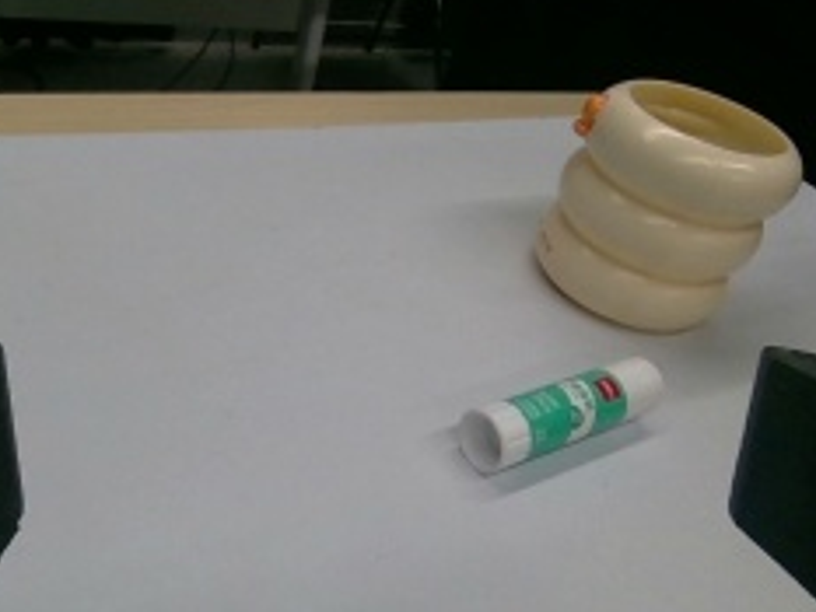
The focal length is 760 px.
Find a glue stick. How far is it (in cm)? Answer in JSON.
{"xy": [523, 428], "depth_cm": 28.7}
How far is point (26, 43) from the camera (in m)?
1.963
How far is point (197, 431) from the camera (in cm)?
28.1
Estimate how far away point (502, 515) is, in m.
0.282
